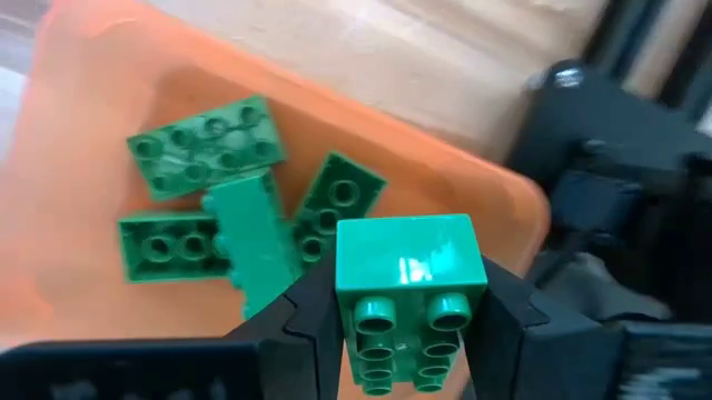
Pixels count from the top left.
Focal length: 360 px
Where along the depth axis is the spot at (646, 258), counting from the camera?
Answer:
0.134 metres
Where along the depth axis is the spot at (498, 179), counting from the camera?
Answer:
0.195 metres
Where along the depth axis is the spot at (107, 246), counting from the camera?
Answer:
0.189 metres
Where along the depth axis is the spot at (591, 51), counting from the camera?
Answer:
0.201 metres
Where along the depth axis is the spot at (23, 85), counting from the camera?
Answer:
0.168 metres
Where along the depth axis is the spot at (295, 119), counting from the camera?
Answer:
0.189 metres
